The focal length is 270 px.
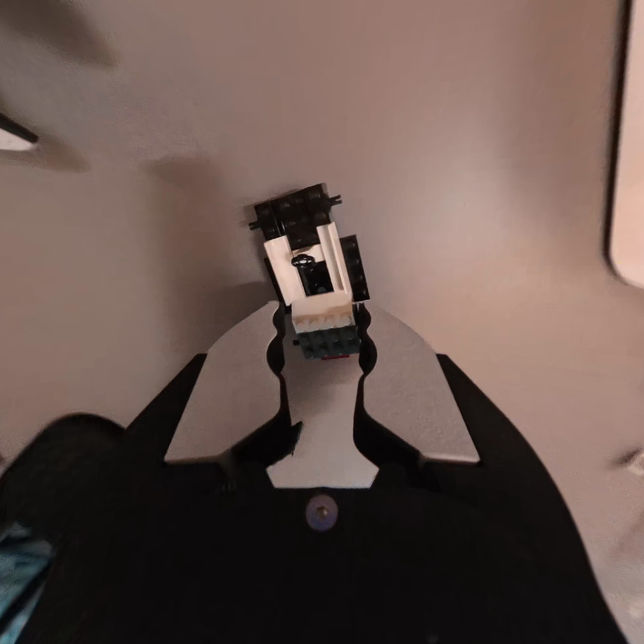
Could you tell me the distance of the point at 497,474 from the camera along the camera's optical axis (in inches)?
2.32

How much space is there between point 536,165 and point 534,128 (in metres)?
0.016

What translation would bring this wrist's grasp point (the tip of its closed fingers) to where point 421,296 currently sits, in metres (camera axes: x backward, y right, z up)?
(-0.013, 0.058, 0.007)

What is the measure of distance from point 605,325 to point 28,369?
39.5cm

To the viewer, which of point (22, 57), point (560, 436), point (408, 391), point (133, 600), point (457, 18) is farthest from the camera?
point (560, 436)

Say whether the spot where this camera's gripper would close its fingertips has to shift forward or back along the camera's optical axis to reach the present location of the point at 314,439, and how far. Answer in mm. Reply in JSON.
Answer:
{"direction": "forward", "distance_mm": 64}

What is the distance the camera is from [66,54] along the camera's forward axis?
13.1 cm

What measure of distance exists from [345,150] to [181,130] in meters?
0.084

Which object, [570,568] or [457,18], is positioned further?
[457,18]

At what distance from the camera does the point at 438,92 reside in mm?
121

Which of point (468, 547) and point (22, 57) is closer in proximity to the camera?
point (468, 547)

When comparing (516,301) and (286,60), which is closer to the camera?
(286,60)

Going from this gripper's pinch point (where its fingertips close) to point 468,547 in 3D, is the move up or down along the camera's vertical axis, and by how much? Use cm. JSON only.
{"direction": "down", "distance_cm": 4.6}

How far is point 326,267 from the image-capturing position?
5.15 inches

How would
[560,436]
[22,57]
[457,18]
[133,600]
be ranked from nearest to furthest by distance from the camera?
1. [133,600]
2. [457,18]
3. [22,57]
4. [560,436]

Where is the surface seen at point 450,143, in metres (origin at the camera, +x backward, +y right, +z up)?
(-0.128, 0.061, 0.085)

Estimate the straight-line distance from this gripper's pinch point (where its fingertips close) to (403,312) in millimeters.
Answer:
52

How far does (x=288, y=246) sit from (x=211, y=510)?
10.4cm

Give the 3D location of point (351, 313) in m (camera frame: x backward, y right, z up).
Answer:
(-0.130, 0.014, 0.004)

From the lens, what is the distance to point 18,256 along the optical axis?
6.88 inches

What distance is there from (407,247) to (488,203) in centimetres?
4.3

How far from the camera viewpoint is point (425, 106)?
12.4 cm

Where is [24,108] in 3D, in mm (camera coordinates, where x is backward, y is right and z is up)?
(-142, -156, 112)

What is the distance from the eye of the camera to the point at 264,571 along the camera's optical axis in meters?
0.043

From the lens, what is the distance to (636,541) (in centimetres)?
21.1

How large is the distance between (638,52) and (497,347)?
0.448 feet

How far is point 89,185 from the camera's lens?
15.3 cm
